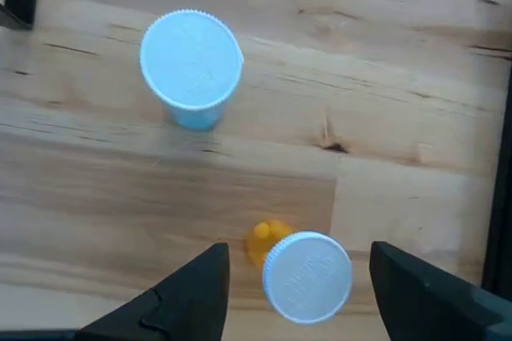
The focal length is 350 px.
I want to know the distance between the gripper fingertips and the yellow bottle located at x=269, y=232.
4.9 cm
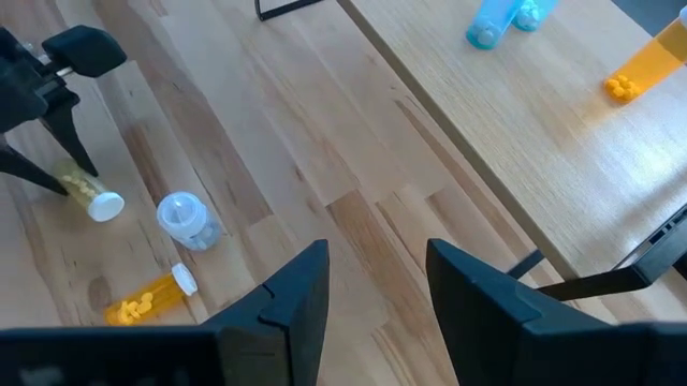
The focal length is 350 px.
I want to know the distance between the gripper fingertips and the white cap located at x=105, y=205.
29.0 cm
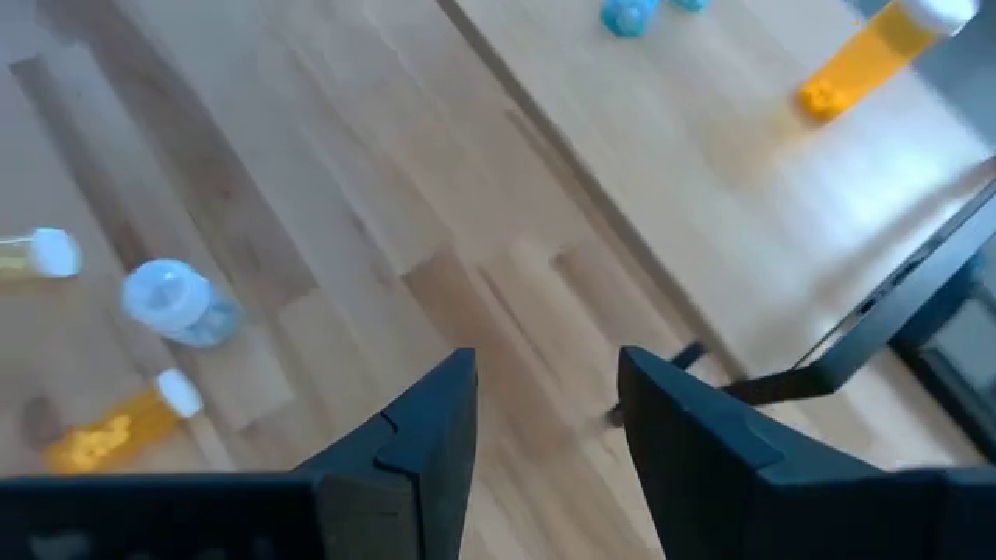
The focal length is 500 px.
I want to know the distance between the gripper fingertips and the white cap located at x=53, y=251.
30.7 cm
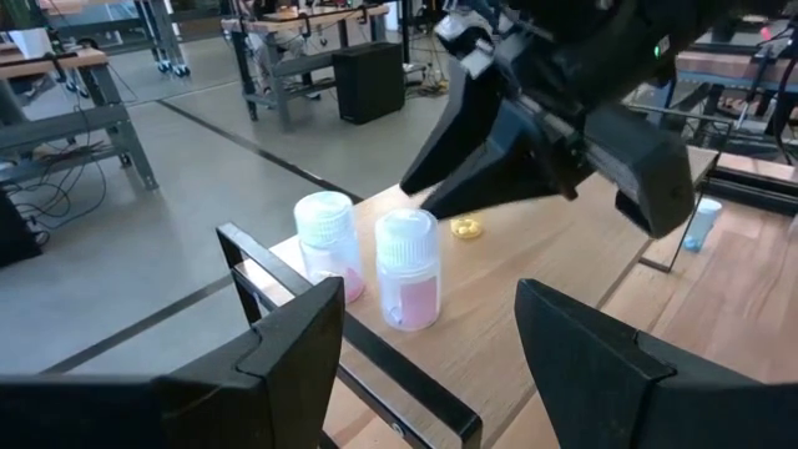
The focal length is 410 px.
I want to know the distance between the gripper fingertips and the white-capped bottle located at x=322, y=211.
12.0 cm
